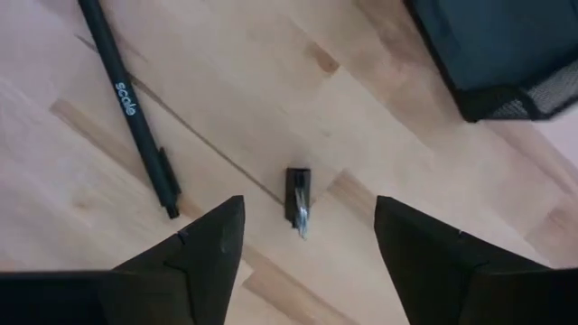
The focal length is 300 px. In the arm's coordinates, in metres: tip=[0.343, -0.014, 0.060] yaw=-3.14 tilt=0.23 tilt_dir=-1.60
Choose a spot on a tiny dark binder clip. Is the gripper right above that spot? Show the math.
Tiny dark binder clip: pixel (298, 195)
Spot straight below the gripper: (305, 176)
Gap right in the image: about -0.004 m
Gap up in the image: about -0.011 m
Image right, in the arm's axes = (cos(yaw), sin(yaw)) = (cos(-3.14), sin(-3.14)) = (-1.000, -0.002)
Image up, in the arm's axes = (-sin(yaw), cos(yaw)) = (0.002, -1.000)
Move = gap right * image right + gap up * image up = -0.004 * (-1.000, -0.002) + (-0.011) * (0.002, -1.000) = (0.004, 0.011) m
Goal = tip + move = (0.343, -0.014) + (0.004, 0.011) = (0.347, -0.003) m
Length of the move = sqrt(0.004^2 + 0.011^2) = 0.012 m
Lined up (within 0.02 m)? 0.012 < 0.02, so yes
